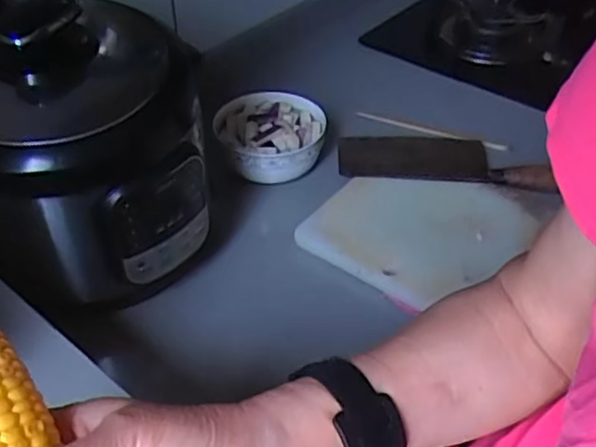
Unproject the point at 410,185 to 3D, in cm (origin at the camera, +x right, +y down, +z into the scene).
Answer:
(14.0, -4.7, 81.0)

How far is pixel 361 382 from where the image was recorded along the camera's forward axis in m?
0.34

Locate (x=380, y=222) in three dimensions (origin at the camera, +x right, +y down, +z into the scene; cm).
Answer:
(9.8, -0.1, 76.7)

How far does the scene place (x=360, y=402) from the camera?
32.6 cm

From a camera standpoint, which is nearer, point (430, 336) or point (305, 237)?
point (430, 336)

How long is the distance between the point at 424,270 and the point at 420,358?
15.24 inches

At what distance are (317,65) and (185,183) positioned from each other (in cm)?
55.0

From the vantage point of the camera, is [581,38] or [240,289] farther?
[581,38]

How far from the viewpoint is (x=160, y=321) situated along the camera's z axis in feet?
2.32

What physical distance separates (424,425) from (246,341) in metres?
0.39

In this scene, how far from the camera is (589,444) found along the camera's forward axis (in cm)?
22.8

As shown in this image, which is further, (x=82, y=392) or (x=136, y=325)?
(x=136, y=325)

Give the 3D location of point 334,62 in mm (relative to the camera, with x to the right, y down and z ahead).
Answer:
(63, -279, 1117)

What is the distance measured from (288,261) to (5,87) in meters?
0.35

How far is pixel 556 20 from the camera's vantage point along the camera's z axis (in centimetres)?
108.9

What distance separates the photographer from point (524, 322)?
361 millimetres

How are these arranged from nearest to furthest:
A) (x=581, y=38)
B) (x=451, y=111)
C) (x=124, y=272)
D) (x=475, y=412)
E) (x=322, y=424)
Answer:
(x=322, y=424), (x=475, y=412), (x=124, y=272), (x=451, y=111), (x=581, y=38)

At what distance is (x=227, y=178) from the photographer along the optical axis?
0.83m

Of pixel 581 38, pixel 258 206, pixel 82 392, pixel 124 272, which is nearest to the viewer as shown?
pixel 82 392

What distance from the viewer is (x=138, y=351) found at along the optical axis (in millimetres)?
684

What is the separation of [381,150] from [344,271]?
22.8cm

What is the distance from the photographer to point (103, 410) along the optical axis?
0.29m

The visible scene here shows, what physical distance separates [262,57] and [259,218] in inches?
13.76
